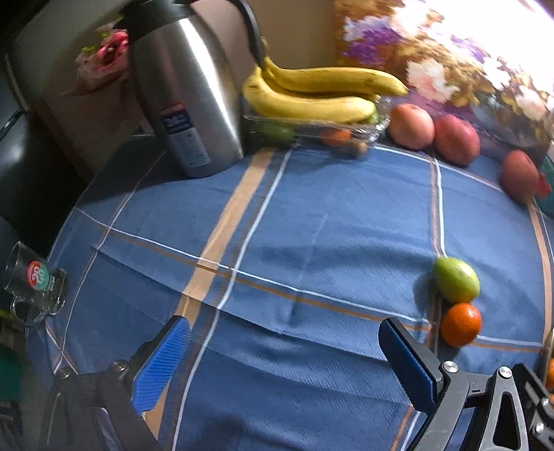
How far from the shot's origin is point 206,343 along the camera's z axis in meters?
0.175

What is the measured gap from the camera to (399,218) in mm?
216

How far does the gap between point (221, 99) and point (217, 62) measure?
50 millimetres

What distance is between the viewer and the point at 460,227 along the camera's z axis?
196 millimetres

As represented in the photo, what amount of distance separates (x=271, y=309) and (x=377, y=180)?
0.188 metres

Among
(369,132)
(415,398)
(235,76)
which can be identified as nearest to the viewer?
(415,398)

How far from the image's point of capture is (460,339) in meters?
0.121

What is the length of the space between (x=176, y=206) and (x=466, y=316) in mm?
333

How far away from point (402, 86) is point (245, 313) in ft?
1.040

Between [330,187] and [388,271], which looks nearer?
[388,271]

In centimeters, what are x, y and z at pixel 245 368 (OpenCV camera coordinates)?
(-2.7, 11.7, 15.9)

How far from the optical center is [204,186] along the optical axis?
11.28 inches

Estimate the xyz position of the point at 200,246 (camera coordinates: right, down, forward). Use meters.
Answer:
(-0.082, 0.021, 0.234)

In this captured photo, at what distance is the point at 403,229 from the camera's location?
0.682ft

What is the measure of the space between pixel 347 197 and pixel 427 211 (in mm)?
96

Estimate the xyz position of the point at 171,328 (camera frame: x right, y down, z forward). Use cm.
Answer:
(-4.8, 4.5, 8.7)

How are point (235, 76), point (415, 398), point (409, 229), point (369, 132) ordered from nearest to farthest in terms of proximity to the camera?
point (415, 398)
point (409, 229)
point (369, 132)
point (235, 76)

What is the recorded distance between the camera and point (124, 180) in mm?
345

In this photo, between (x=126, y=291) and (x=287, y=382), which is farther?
(x=126, y=291)

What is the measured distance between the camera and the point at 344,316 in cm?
17.1

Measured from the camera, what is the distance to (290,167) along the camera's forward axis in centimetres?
27.9

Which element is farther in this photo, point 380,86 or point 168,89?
point 380,86

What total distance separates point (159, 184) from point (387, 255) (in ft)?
1.042
